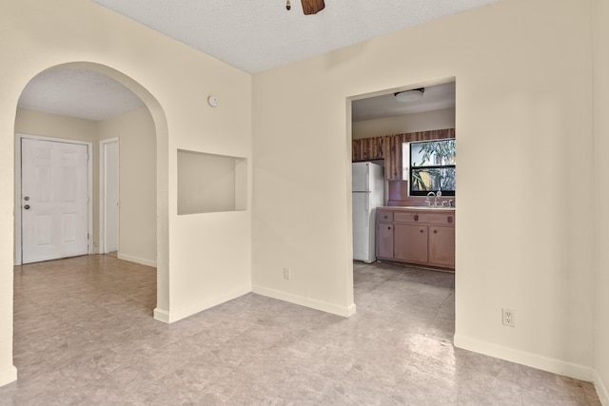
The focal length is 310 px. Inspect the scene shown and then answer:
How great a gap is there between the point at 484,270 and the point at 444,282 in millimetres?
1880

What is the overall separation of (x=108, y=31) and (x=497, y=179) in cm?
303

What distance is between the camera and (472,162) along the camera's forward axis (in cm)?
230

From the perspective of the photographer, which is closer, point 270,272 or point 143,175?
point 270,272

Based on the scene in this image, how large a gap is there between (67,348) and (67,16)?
234 cm

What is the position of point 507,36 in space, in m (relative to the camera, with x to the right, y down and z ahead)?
(1.40, -1.15, 2.17)

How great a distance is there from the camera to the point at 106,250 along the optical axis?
5852 millimetres

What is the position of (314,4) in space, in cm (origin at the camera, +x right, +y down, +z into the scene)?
(5, -102, 160)

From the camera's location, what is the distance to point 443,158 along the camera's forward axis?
514 centimetres

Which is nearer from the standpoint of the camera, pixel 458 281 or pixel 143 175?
pixel 458 281

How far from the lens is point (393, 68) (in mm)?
2654

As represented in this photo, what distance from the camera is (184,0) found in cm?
222

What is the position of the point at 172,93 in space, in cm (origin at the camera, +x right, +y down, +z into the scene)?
(-118, -98, 281)

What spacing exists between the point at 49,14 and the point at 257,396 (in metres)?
2.71

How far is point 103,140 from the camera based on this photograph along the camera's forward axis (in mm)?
5680

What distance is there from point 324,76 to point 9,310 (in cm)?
295

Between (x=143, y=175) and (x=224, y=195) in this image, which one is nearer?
(x=224, y=195)

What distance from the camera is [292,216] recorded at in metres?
3.27

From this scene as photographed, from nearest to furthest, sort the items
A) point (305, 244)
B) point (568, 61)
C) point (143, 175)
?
point (568, 61), point (305, 244), point (143, 175)

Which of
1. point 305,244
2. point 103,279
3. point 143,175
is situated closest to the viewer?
point 305,244

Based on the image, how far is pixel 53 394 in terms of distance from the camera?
1.79 meters

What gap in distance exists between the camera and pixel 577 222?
6.46 ft

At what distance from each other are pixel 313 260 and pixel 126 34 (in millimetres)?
2504
